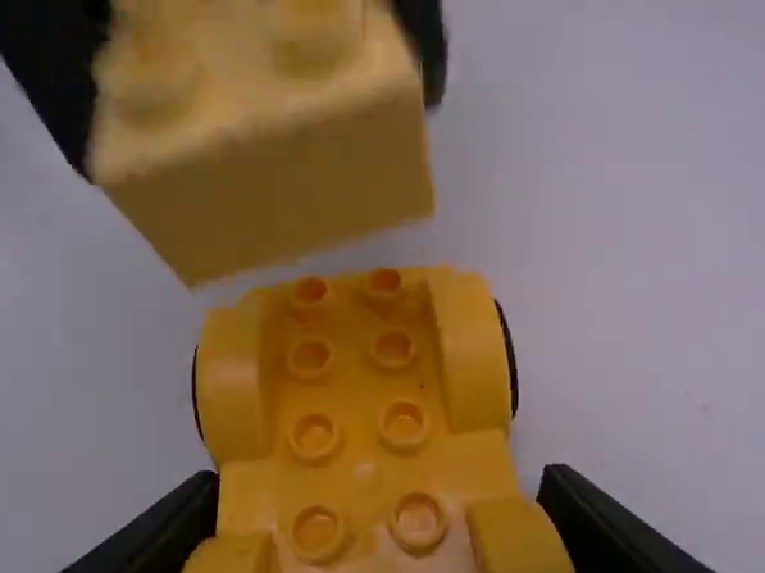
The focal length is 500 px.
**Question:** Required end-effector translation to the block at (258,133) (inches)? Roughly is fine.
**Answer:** Left: 0 inches, up: 3 inches, back: 1 inch.

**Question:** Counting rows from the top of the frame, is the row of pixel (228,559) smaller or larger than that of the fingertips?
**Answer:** The row number is larger for pixel (228,559).

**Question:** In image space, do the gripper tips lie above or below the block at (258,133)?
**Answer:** The gripper tips appear below the block at (258,133) in the 2D image.

